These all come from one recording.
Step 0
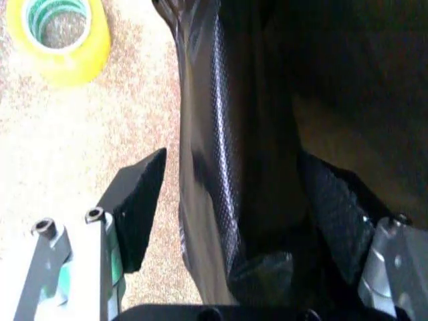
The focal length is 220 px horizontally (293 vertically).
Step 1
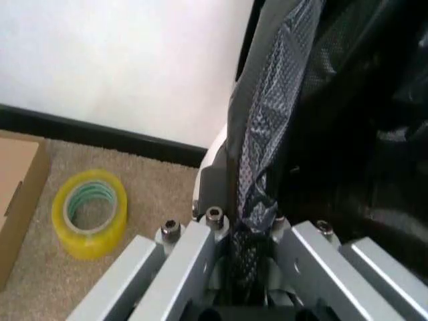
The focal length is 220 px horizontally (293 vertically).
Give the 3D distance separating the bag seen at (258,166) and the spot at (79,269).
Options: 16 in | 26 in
16 in
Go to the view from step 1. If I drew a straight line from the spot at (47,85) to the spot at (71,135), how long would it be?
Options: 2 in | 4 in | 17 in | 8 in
4 in
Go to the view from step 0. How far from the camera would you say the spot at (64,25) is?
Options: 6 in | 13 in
13 in
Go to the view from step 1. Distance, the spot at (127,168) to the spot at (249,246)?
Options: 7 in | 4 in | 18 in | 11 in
18 in
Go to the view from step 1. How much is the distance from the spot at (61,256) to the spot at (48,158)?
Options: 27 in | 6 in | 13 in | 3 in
6 in
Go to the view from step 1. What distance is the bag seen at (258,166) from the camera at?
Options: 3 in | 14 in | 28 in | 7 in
3 in
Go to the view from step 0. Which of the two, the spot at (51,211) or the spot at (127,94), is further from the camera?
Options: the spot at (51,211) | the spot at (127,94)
the spot at (127,94)
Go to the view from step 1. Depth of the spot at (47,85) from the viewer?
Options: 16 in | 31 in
16 in
